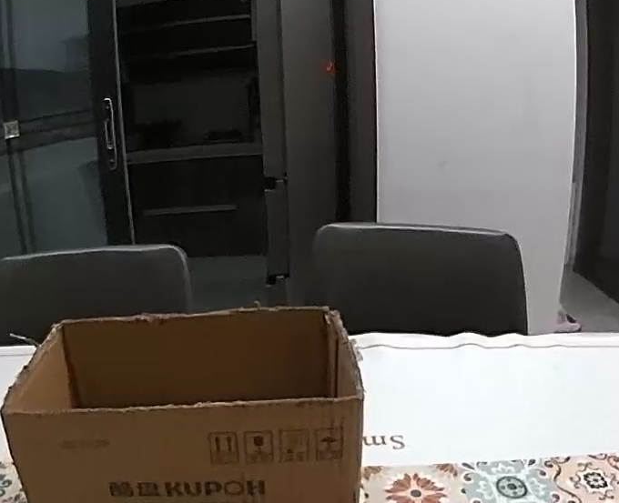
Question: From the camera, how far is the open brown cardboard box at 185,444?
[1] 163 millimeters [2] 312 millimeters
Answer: [2]

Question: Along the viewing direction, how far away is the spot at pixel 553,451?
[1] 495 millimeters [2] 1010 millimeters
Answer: [1]

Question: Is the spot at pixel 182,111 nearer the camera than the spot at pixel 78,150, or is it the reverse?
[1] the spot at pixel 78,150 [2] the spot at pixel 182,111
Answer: [1]

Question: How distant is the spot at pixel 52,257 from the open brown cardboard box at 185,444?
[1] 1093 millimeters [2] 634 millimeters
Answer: [2]

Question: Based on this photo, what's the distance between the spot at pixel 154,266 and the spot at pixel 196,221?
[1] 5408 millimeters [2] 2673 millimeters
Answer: [2]

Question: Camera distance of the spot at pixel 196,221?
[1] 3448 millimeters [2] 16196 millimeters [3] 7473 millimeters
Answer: [1]

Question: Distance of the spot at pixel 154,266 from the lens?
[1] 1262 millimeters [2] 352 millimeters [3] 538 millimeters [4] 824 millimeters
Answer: [4]

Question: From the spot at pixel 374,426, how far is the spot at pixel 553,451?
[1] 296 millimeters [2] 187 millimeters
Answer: [2]

